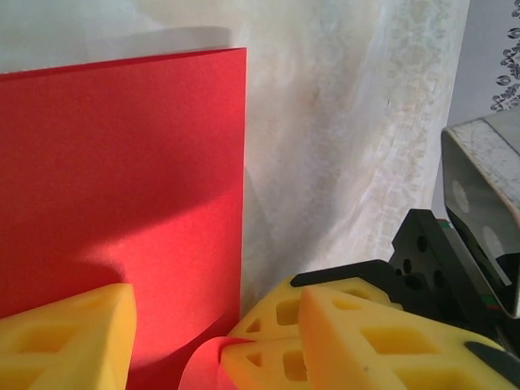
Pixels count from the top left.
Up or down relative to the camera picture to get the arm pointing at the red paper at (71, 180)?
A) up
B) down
A
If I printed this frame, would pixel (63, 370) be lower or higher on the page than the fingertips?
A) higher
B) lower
B
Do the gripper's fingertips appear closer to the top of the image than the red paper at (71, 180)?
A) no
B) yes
A
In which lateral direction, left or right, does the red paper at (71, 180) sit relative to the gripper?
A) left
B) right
A
